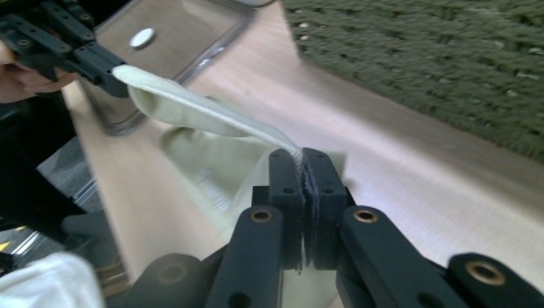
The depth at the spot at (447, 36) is 12.3cm.
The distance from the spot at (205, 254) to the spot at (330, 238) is 11.9cm.
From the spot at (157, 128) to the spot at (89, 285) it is 15.3cm.
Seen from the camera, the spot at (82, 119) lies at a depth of 32.0cm.
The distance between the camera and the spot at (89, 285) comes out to 24.8cm.
